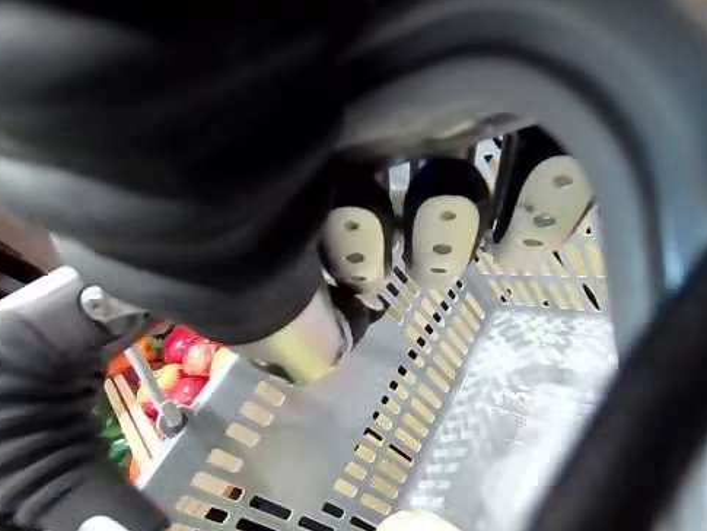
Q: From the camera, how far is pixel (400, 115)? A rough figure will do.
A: 6 cm.
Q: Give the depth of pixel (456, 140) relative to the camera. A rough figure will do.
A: 7 cm.
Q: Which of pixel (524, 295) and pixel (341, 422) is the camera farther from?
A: Pixel (524, 295).
